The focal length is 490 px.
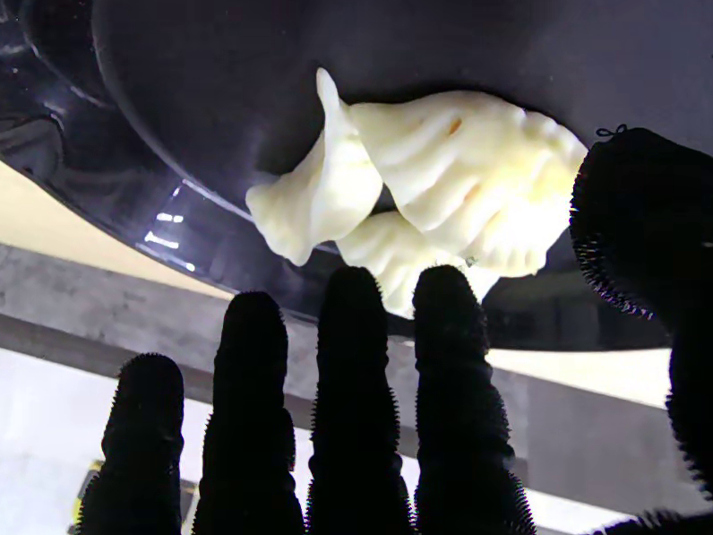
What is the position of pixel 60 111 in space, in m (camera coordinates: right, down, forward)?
(-0.082, -0.043, 0.137)

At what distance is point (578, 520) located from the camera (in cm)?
42.2

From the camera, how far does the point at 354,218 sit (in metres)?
0.16

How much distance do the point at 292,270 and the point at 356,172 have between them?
0.09 meters

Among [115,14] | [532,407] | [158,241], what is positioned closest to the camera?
[115,14]

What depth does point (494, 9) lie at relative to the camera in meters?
0.10

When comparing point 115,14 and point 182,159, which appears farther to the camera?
point 182,159

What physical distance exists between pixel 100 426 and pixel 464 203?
337mm

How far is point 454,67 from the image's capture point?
115mm

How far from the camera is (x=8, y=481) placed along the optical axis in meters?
0.34

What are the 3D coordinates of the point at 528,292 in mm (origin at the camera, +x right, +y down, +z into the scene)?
(75, 11, 210)

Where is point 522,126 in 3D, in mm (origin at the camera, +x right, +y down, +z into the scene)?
(41, -35, 120)

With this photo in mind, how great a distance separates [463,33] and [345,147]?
44 mm

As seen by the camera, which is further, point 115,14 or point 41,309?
point 41,309

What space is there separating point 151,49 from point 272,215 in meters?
0.06

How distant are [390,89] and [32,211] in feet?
0.85

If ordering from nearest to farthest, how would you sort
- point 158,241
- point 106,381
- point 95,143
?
point 95,143
point 158,241
point 106,381

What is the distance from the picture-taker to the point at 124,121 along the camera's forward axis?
160mm

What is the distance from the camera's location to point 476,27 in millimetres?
102

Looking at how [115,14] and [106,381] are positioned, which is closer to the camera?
[115,14]

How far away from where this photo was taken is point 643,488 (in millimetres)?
449

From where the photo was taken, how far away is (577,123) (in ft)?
0.40

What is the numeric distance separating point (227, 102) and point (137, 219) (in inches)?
2.50
